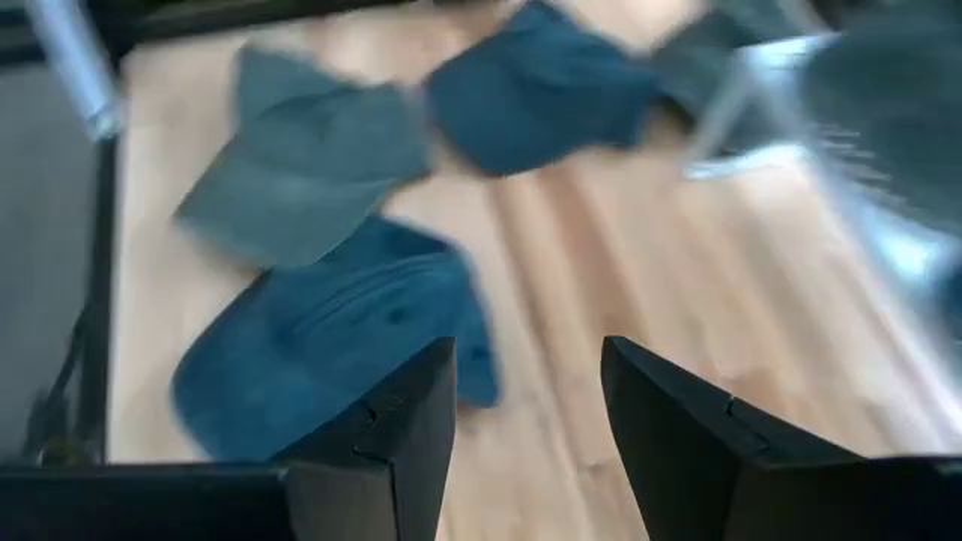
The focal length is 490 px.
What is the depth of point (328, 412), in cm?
32.5
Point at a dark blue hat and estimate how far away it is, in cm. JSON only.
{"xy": [332, 320], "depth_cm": 32.2}
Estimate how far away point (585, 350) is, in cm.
38.0
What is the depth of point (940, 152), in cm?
24.4
